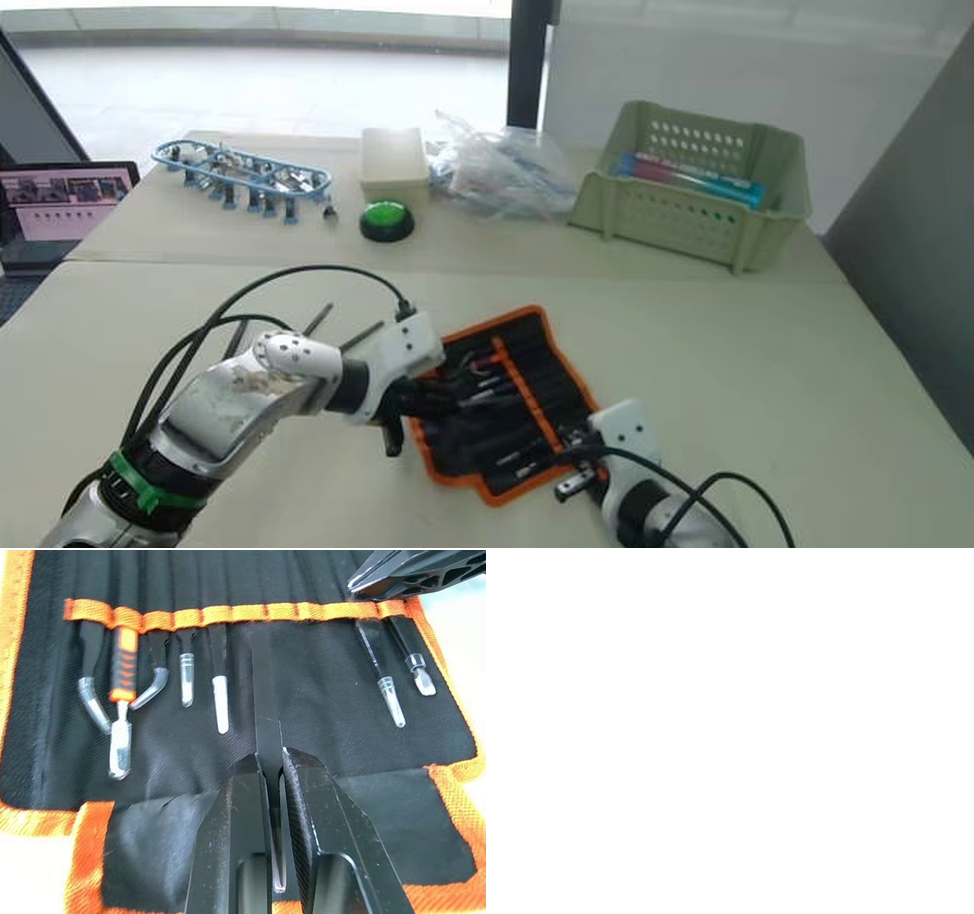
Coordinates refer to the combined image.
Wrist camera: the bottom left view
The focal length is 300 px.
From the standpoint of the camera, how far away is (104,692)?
130 mm

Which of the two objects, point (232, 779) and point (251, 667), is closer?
point (232, 779)

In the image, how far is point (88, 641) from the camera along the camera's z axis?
131 mm

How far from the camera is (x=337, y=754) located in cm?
13.0

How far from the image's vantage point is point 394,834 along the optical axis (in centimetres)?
11.4

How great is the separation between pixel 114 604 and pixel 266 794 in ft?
0.399

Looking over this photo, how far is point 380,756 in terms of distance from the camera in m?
0.130

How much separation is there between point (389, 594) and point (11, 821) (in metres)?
0.199

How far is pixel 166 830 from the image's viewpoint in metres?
0.108

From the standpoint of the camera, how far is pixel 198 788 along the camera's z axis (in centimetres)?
11.9

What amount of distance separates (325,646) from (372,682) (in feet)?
0.095

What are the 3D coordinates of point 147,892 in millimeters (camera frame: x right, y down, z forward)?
(-32, 56, 102)

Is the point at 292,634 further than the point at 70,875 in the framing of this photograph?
Yes

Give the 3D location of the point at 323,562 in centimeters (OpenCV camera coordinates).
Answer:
(4.7, -9.7, 17.0)

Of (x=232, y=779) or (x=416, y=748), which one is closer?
(x=232, y=779)

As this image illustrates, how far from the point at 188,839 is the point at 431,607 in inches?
6.92

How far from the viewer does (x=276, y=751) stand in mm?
94
